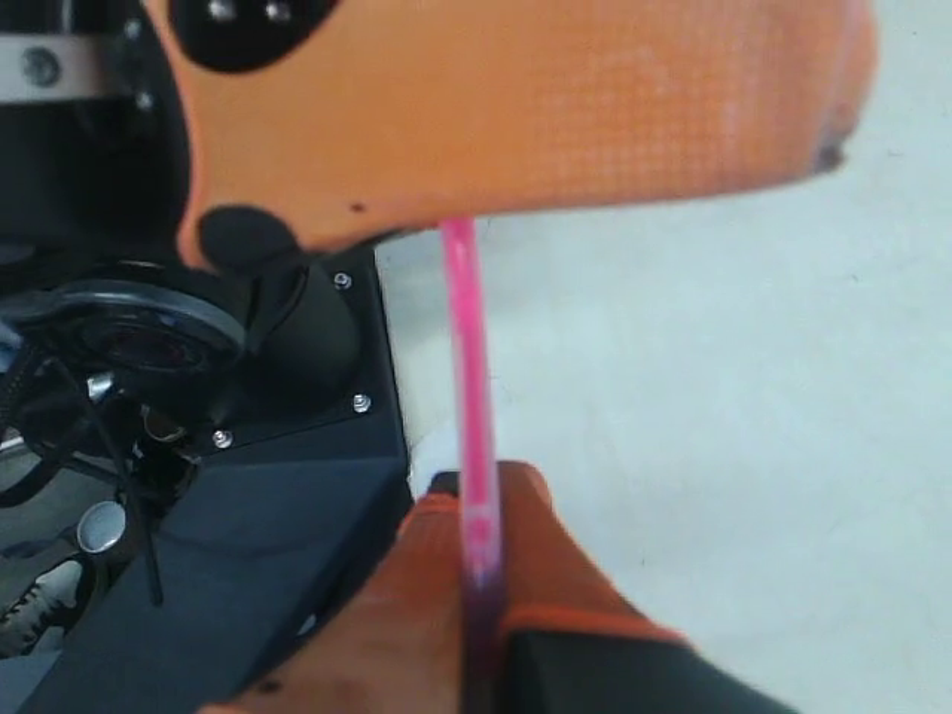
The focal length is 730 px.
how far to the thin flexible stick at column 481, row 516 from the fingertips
around 2.9 centimeters

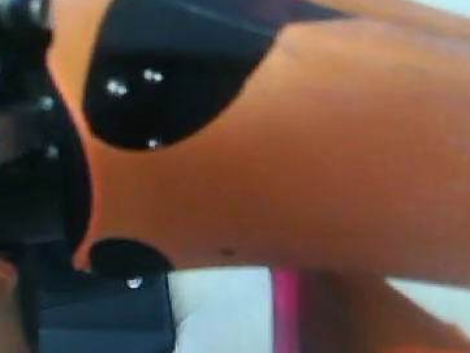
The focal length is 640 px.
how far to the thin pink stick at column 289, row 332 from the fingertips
around 2.4 centimeters

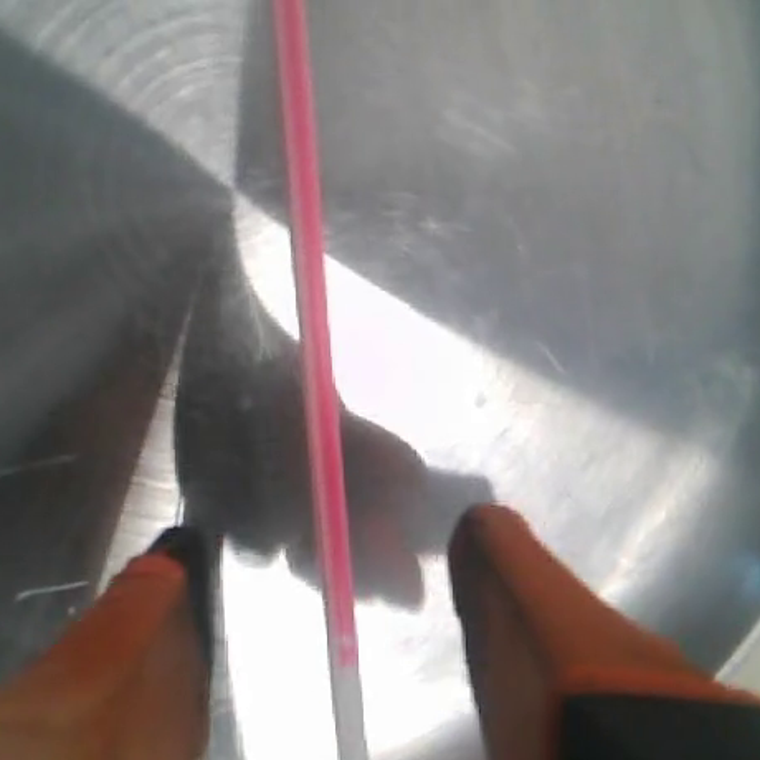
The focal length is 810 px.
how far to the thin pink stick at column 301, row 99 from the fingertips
around 8.4 centimeters

